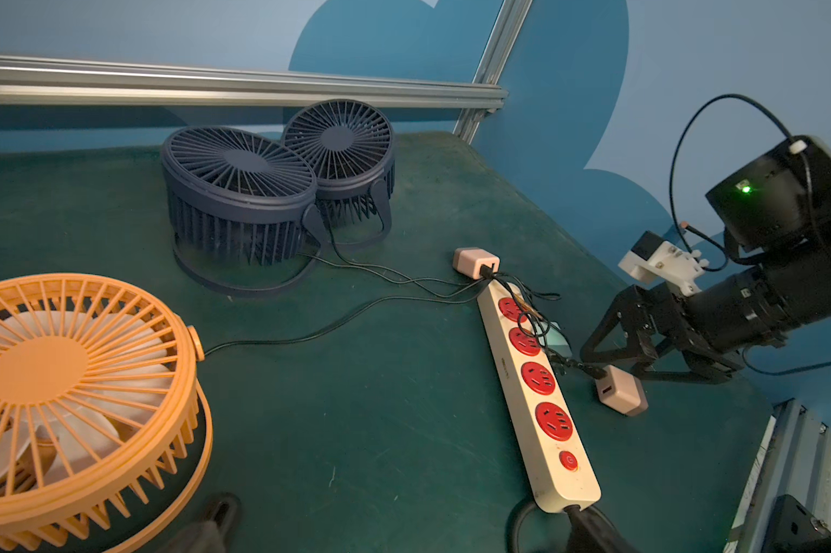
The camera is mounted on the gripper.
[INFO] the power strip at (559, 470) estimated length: 21.5 cm
